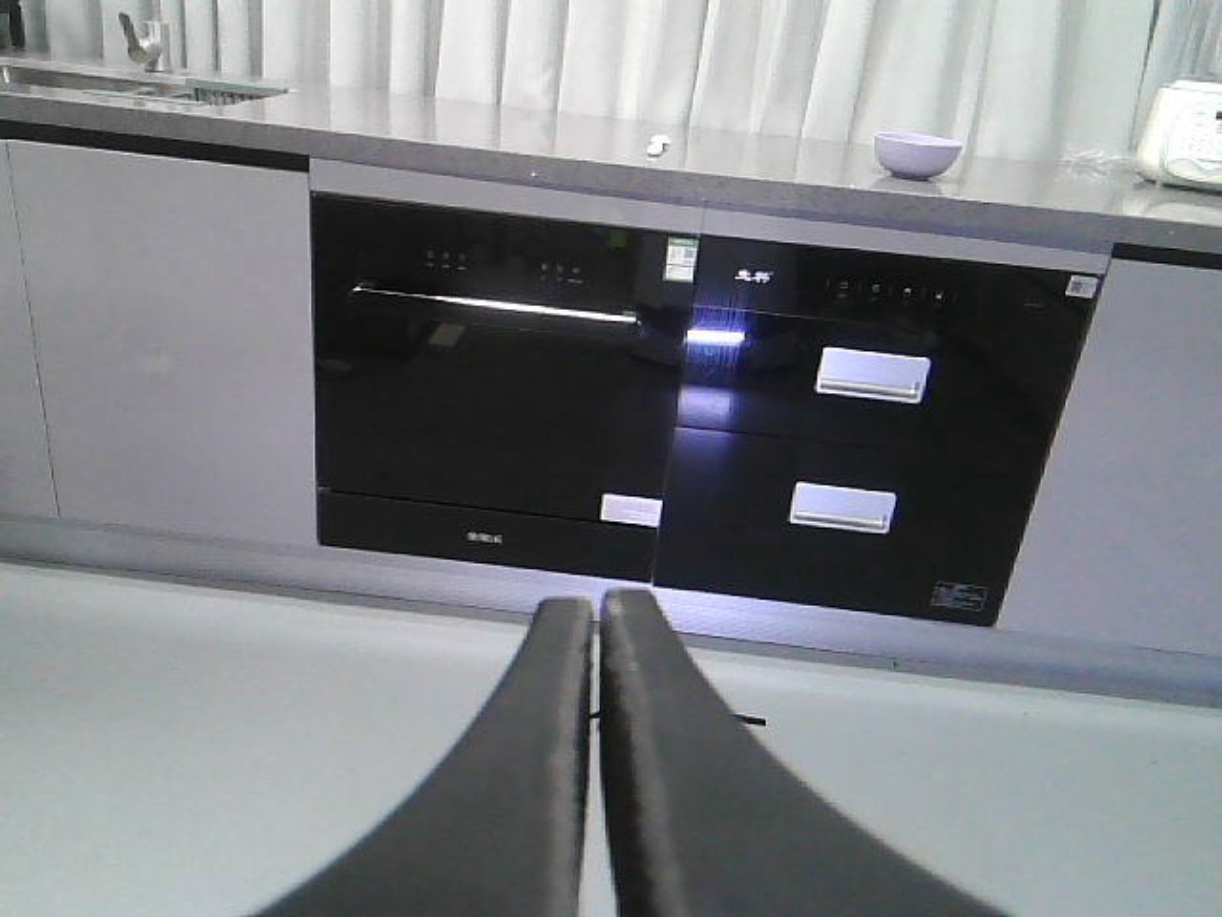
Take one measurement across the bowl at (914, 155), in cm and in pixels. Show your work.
True size ≈ 11.5 cm
Edges: (877, 155), (957, 155)
Size in the image = 957 − 877 = 80 px
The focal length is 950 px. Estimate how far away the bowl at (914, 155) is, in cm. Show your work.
Depth = focal length × true size / size in the image = 950 × 11.5 / 80 = 136.6 cm
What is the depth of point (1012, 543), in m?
1.565
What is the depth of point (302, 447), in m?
1.581
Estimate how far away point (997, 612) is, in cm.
162.0
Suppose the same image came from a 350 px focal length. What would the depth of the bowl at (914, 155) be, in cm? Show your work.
Depth = focal length × true size / size in the image = 350 × 11.5 / 80 = 50.3 cm
